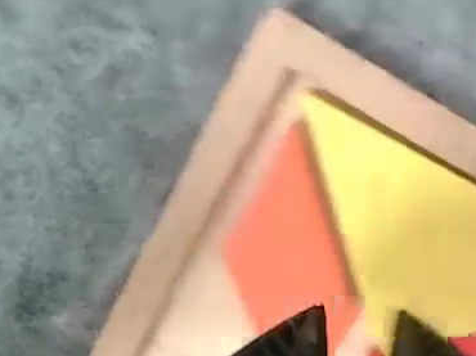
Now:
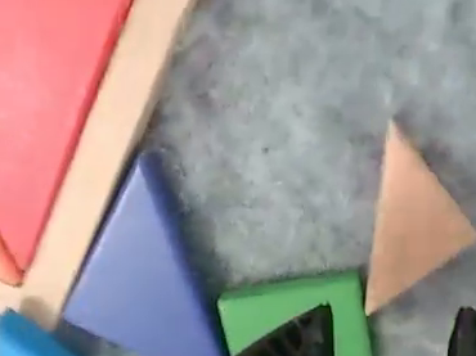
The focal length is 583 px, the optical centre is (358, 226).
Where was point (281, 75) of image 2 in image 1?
out of view
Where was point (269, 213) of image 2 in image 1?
out of view
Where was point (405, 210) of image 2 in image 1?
out of view
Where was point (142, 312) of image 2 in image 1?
out of view
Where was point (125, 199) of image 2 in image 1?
out of view
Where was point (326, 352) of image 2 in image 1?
on the gripper
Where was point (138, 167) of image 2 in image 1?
out of view
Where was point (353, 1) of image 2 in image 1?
out of view
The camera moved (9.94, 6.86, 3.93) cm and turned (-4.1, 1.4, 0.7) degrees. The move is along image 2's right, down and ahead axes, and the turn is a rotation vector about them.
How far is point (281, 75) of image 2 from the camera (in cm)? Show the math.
Same point in image 1: out of view, so can't triangulate
Estimated depth ≈ 13.0 cm
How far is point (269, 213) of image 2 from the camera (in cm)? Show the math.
Same point in image 1: out of view, so can't triangulate
Estimated depth ≈ 14.2 cm
